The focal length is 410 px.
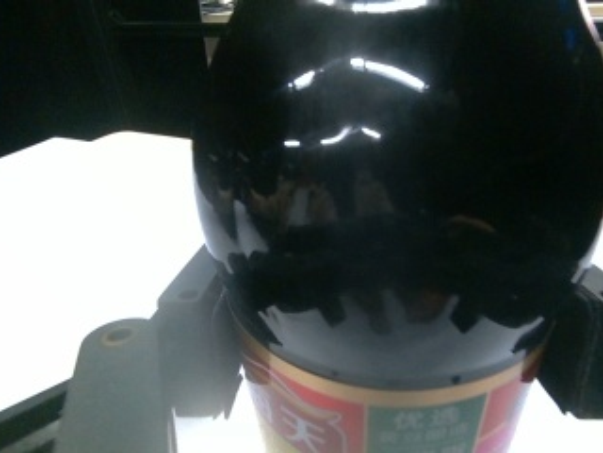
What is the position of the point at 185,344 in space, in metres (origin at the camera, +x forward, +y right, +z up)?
(0.071, -0.019, -0.020)

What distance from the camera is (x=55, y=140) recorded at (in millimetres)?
597

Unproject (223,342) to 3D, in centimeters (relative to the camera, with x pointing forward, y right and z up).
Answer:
(7.8, -1.4, -2.1)

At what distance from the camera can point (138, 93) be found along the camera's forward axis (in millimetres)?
1565

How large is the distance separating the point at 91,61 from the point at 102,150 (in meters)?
1.162

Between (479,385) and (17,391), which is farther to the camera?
(17,391)

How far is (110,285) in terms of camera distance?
0.300 m

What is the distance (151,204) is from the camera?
402mm

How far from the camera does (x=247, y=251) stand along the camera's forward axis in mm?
55

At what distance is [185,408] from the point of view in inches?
3.07

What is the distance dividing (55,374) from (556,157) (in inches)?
10.53

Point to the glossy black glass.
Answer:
(404, 170)

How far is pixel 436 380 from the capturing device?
5.7cm

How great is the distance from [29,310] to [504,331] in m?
0.314

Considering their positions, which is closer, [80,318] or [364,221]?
[364,221]

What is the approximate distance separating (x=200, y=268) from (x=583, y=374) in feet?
0.241

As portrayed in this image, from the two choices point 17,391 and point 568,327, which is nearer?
point 568,327

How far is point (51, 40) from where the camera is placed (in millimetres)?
1362
